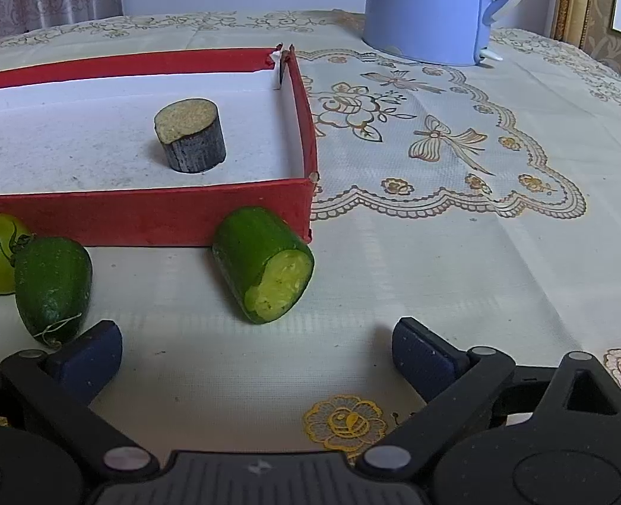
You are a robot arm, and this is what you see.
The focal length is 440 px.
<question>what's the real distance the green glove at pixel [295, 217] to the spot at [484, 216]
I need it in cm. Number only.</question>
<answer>no green glove visible</answer>
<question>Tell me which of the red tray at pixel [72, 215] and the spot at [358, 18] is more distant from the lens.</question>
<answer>spot at [358, 18]</answer>
